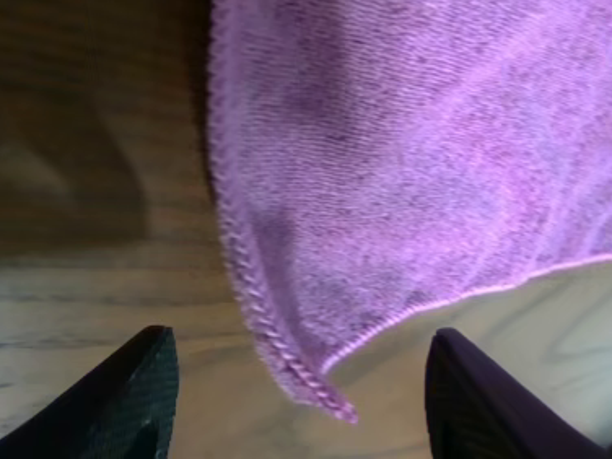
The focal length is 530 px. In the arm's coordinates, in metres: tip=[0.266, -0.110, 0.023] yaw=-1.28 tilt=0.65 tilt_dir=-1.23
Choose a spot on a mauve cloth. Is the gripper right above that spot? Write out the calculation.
Mauve cloth: at (482, 21)
Spot straight below the gripper: (198, 258)
Gap right in the picture ≈ 0.084 m
Gap up in the picture ≈ 0.047 m
Picture right, in the arm's axes = (cos(yaw), sin(yaw)) = (cos(-1.28), sin(-1.28)) = (0.287, -0.958)
Picture up, in the arm's axes = (-sin(yaw), cos(yaw)) = (0.958, 0.287)
Move = gap right · picture right + gap up · picture up = 0.084 · (0.287, -0.958) + 0.047 · (0.958, 0.287) = (0.069, -0.067) m
Goal = tip + move = (0.266, -0.110) + (0.069, -0.067) = (0.335, -0.177) m
Distance to move = √(0.069² + (-0.067)²) = 0.096 m
Lined up (within 0.02 m)? 0.096 ≥ 0.02, so no
